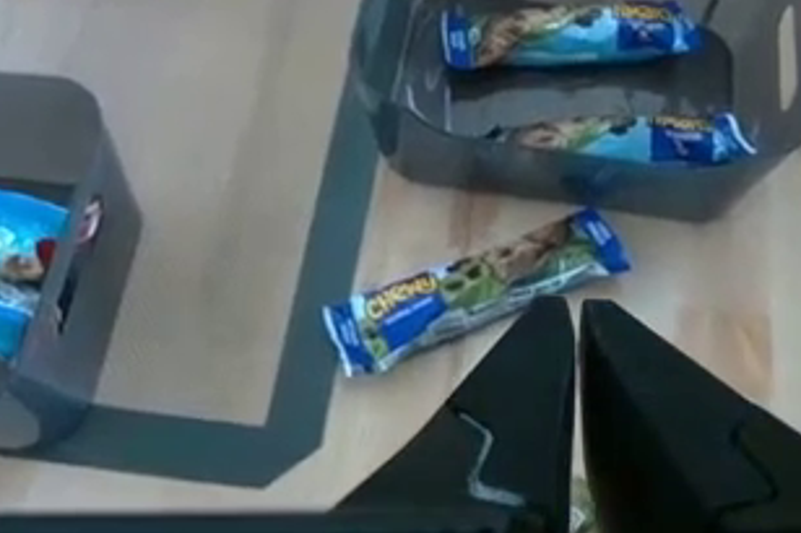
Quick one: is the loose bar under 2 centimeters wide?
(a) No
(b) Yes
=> a
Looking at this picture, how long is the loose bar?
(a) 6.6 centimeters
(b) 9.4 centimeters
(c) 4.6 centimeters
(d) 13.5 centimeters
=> d
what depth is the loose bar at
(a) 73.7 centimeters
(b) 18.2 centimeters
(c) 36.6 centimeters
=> c
